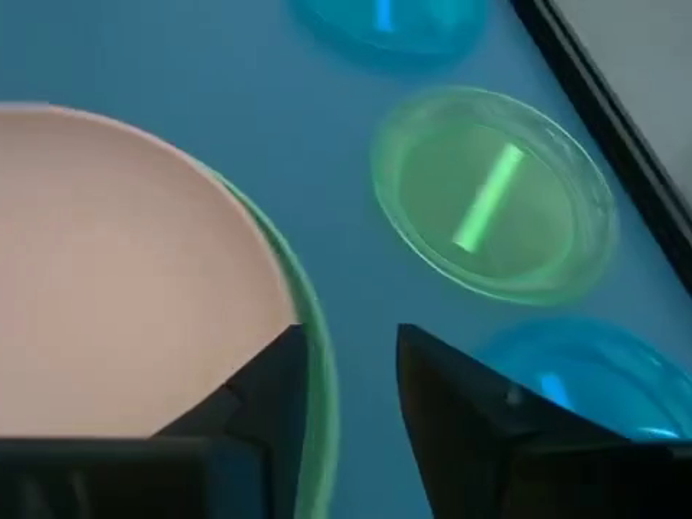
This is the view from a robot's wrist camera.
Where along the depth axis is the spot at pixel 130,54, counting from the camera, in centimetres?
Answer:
About 29 centimetres.
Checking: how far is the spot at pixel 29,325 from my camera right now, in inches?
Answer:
About 7 inches.
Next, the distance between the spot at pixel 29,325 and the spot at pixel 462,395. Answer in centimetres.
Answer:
About 18 centimetres.
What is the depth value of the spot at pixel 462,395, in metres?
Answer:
About 0.07 metres.
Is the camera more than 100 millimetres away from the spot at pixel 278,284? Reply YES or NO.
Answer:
YES.
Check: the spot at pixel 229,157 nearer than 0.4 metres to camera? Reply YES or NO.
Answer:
YES.
